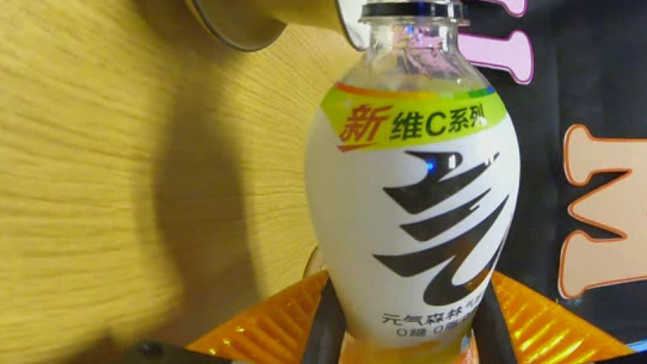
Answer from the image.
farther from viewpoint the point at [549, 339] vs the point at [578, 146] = The point at [578, 146]
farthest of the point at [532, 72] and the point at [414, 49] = The point at [532, 72]
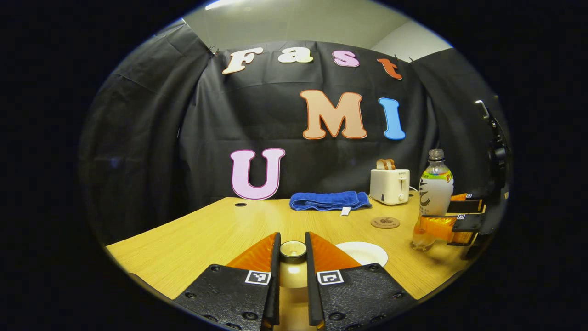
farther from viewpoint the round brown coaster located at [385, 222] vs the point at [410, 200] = The point at [410, 200]
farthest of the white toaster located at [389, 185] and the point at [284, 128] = The point at [284, 128]
